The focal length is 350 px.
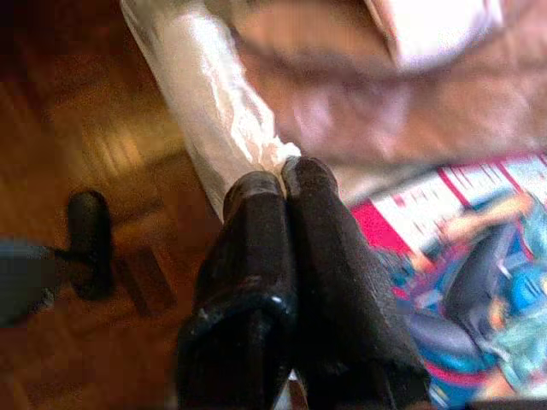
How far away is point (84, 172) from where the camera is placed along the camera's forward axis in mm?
656

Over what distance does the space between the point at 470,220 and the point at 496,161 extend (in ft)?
0.121

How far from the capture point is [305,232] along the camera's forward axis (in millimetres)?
65

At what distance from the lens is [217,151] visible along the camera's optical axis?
0.118 m

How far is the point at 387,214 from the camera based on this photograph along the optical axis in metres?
0.198

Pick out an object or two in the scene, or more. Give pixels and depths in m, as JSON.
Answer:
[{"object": "colourful printed sheet", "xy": [479, 255], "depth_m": 0.197}]

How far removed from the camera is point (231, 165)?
115 millimetres

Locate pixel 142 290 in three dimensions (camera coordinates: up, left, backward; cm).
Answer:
(-17.4, 26.1, -68.7)

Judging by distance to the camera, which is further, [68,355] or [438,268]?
[68,355]

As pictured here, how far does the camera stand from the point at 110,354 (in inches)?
27.57

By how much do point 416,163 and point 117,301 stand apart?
2.175 ft

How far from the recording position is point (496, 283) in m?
0.198

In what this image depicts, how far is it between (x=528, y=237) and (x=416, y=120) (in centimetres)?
9.4

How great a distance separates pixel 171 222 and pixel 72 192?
19.6 cm

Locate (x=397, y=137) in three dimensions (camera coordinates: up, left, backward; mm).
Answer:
(39, -74, -204)

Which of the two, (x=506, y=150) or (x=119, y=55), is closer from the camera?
(x=506, y=150)

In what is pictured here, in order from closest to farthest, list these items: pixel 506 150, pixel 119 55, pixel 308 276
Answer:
pixel 308 276 < pixel 506 150 < pixel 119 55

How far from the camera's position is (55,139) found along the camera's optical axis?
648 mm
